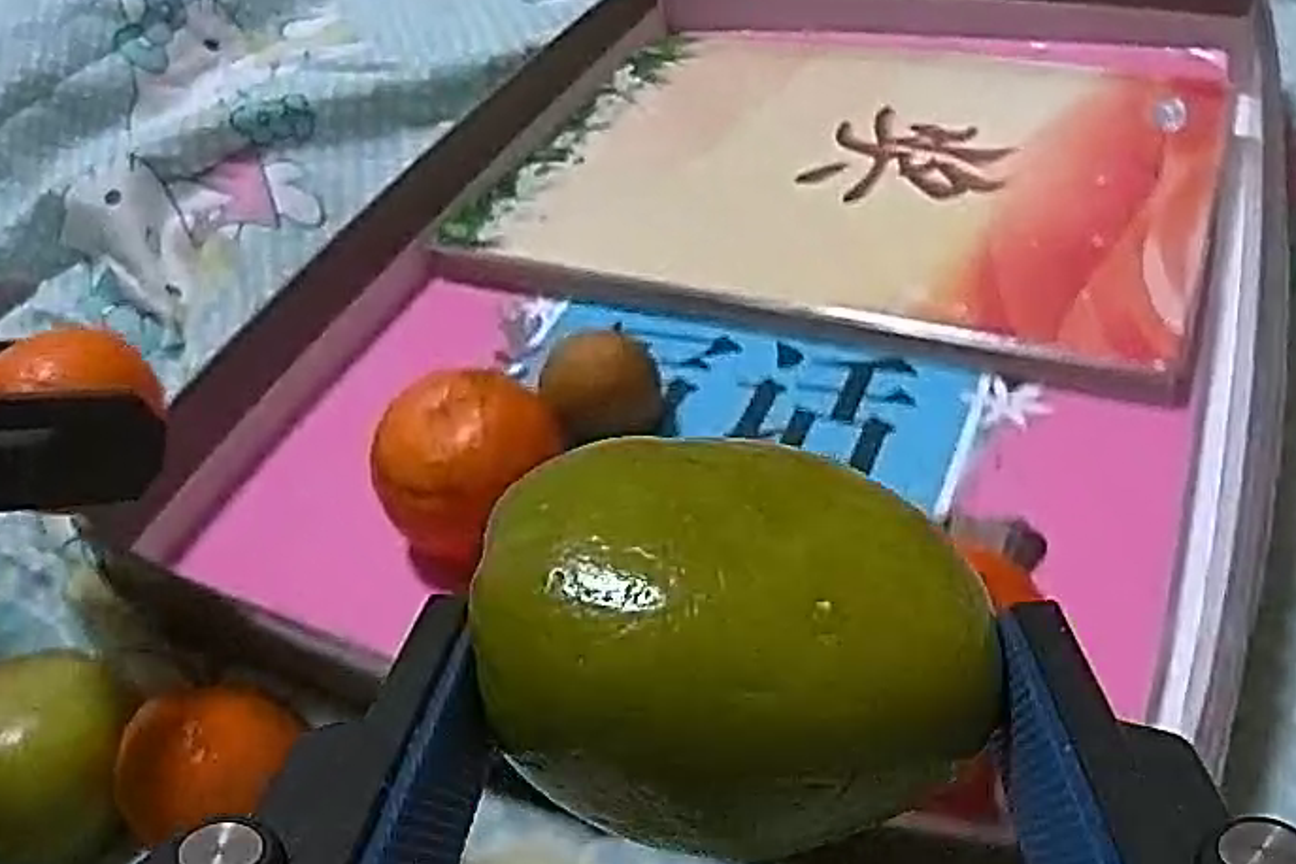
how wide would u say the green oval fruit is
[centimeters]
5.1 cm
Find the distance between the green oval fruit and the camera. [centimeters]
10.0 cm
